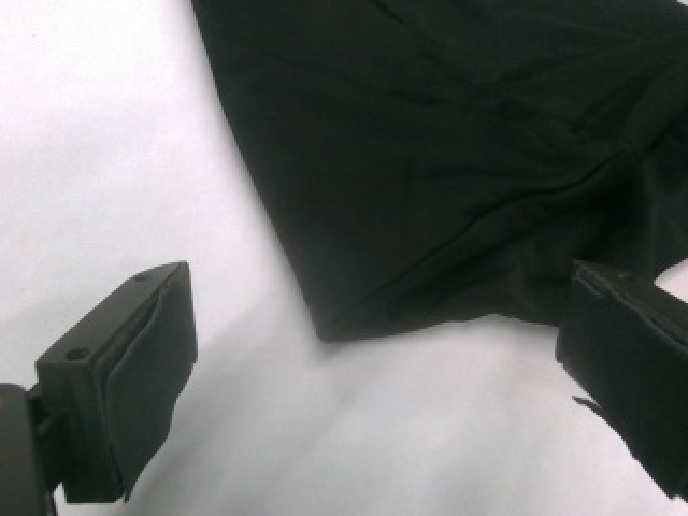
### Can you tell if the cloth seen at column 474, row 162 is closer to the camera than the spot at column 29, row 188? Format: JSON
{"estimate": false}

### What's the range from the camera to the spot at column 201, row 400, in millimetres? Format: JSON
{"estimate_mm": 120}

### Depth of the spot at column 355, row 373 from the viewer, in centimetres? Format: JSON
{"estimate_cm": 13.6}

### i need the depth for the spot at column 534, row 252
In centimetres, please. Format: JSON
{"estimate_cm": 17.0}

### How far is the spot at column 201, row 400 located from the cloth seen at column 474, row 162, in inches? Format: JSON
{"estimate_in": 5.2}

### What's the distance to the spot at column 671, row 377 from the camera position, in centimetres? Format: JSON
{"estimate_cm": 7.0}

